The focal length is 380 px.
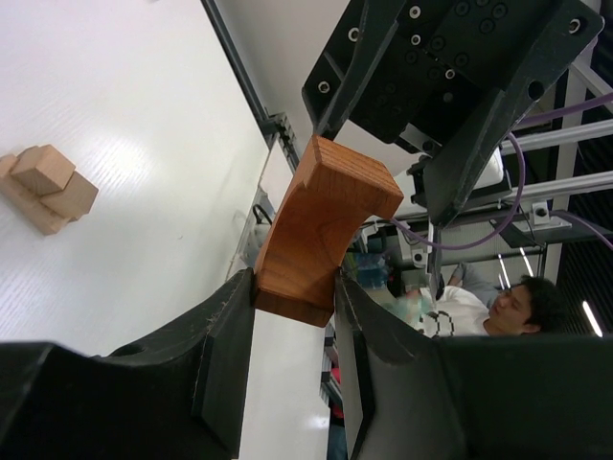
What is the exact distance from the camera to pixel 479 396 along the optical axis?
31 millimetres

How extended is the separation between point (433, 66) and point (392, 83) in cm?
2.2

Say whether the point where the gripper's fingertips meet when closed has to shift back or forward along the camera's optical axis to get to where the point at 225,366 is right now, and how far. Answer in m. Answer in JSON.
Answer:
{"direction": "back", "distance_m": 0.056}

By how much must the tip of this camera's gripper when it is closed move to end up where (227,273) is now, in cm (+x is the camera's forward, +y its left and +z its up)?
(50.5, 13.7, -5.6)

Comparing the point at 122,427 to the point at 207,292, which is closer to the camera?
the point at 122,427

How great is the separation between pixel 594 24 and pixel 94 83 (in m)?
0.470

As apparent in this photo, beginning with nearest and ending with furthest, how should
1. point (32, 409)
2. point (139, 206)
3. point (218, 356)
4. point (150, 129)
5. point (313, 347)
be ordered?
point (32, 409) < point (218, 356) < point (139, 206) < point (150, 129) < point (313, 347)

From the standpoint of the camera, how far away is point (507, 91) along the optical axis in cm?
16.5

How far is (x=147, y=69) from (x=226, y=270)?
335 mm

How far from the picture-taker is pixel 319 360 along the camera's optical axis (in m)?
1.043

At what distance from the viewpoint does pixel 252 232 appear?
0.743 m

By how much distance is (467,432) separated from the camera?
31mm

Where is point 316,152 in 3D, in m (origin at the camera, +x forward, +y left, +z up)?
(0.121, -0.002, 0.025)

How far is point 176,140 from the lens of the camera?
571 millimetres

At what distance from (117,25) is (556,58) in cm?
51.8

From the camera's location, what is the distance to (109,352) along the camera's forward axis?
40.1 centimetres

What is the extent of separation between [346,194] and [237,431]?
7.8 centimetres

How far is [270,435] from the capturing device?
0.709 metres

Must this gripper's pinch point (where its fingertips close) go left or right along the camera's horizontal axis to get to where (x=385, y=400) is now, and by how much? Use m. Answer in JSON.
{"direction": "right", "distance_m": 0.017}

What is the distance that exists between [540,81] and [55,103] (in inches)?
16.92

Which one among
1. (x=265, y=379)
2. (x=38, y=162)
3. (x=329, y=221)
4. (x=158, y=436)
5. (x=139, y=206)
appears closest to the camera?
(x=158, y=436)

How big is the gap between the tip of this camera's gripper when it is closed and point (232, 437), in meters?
0.063

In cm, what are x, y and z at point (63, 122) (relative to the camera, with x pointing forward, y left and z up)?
(38.9, 25.8, 11.3)

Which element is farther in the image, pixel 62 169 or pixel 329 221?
pixel 62 169

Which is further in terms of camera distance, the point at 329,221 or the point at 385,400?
the point at 329,221

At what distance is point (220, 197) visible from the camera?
67.2 centimetres

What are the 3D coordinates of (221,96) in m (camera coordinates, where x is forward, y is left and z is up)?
(0.730, 0.173, 0.262)
